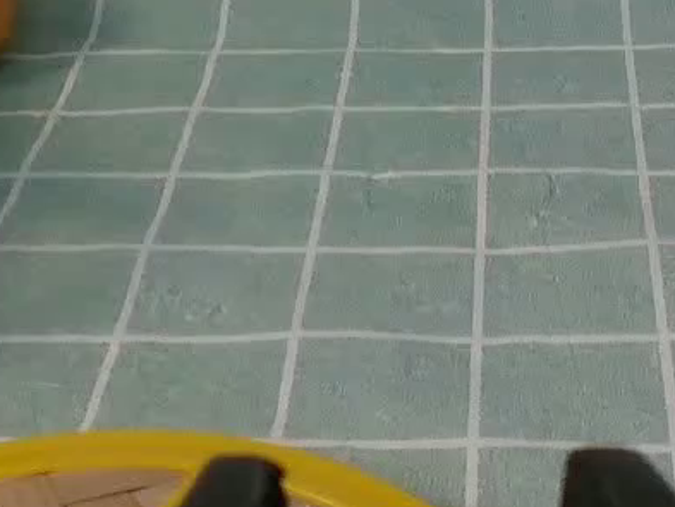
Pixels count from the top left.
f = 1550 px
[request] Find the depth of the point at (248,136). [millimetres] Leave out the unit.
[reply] 506
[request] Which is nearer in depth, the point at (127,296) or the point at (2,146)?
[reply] point at (127,296)
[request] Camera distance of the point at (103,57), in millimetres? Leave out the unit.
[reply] 565
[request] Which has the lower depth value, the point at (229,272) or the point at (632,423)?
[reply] point at (632,423)
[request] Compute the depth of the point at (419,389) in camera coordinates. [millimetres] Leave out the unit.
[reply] 393
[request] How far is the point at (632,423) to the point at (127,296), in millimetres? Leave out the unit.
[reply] 148
